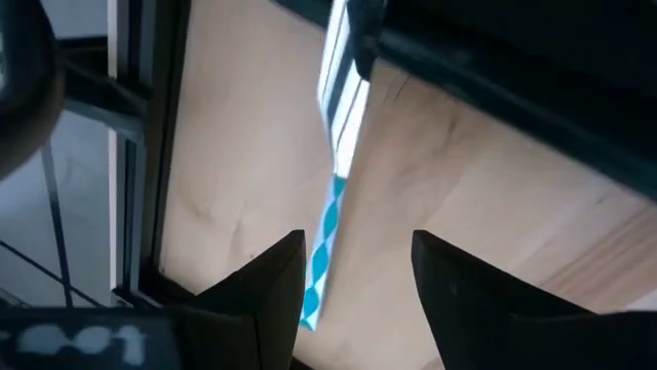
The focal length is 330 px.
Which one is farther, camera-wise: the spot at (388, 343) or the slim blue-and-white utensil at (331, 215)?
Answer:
The spot at (388, 343).
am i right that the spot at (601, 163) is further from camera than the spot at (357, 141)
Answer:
Nope.
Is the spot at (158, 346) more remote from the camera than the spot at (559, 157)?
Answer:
Nope.
